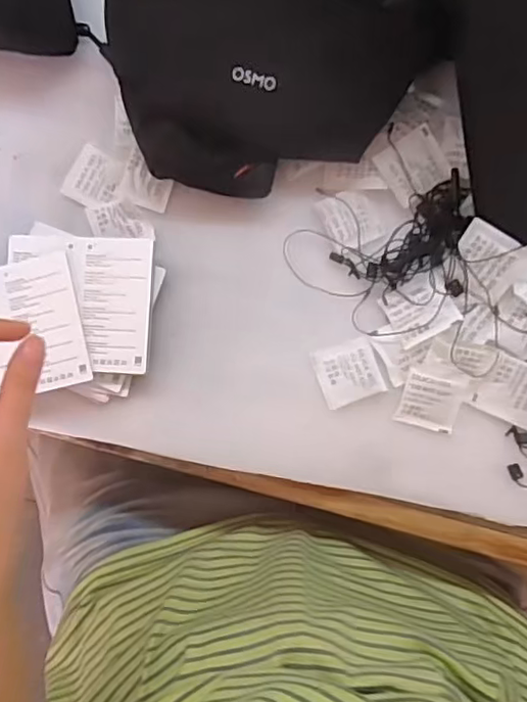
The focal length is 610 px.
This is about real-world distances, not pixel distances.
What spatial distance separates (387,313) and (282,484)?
13.5cm

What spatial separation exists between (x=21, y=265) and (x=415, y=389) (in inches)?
10.85

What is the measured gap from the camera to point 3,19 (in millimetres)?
406

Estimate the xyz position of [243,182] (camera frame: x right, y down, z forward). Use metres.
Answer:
(-0.015, -0.107, 0.408)

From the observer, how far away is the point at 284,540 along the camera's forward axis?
0.431 m

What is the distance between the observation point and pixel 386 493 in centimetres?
40.3

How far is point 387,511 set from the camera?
16.12 inches

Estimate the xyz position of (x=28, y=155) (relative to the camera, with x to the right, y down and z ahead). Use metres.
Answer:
(-0.172, -0.139, 0.441)

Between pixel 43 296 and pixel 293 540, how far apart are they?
24.5 cm

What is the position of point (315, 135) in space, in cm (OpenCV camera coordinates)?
(3.0, -13.1, 39.8)

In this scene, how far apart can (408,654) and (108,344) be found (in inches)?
10.44

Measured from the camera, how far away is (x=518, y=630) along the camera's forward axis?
0.436 m

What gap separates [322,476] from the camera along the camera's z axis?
40.4cm

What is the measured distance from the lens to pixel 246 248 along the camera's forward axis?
1.393 ft

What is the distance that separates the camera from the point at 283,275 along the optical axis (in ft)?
1.385

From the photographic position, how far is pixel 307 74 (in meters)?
0.383

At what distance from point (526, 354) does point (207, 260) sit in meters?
0.218

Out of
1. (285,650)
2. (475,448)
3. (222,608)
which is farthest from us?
(475,448)

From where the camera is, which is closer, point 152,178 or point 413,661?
point 413,661

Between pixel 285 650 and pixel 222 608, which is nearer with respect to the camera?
pixel 285 650

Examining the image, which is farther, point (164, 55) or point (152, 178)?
point (152, 178)

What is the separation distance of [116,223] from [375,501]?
261mm

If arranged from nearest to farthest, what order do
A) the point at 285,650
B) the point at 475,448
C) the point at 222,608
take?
the point at 285,650
the point at 222,608
the point at 475,448
